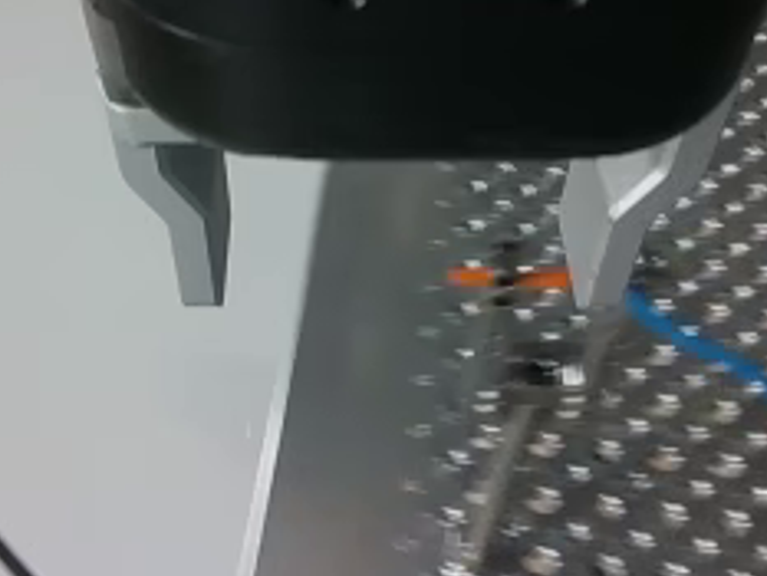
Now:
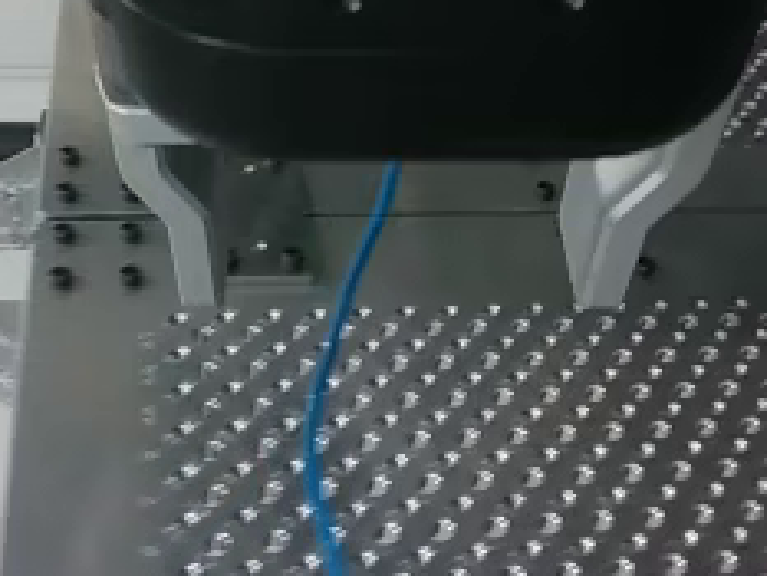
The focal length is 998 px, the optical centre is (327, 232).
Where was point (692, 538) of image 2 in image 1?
out of view
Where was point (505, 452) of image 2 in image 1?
out of view
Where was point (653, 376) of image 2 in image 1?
out of view
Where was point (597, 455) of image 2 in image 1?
out of view
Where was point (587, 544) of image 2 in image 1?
out of view
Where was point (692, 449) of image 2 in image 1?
out of view
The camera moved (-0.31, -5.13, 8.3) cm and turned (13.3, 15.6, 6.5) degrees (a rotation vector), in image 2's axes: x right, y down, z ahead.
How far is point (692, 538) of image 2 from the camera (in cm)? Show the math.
Match in image 1: out of view, so can't triangulate
Estimated depth ≈ 36.9 cm
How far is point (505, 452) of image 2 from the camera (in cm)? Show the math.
Match in image 1: out of view, so can't triangulate
Estimated depth ≈ 38.9 cm
